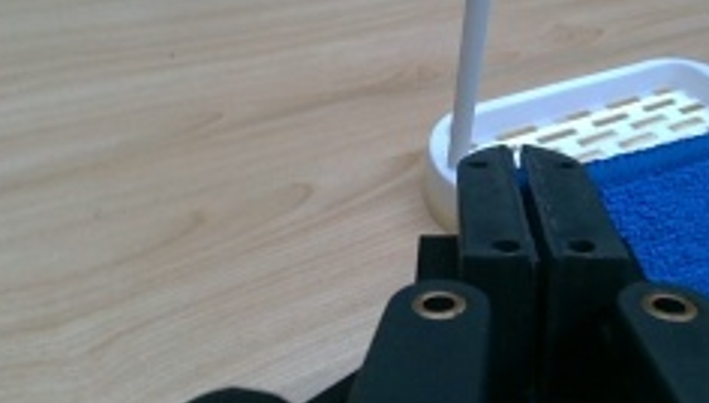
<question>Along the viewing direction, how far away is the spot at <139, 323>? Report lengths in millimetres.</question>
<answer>roughly 224 mm</answer>
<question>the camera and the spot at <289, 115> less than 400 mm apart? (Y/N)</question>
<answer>Y</answer>
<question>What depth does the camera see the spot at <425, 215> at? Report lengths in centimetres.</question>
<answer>roughly 26.0 cm</answer>
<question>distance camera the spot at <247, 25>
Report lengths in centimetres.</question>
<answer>roughly 37.1 cm</answer>
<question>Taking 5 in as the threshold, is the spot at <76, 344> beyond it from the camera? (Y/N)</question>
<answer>Y</answer>
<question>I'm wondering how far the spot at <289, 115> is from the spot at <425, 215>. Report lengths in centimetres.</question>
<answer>roughly 8.7 cm</answer>
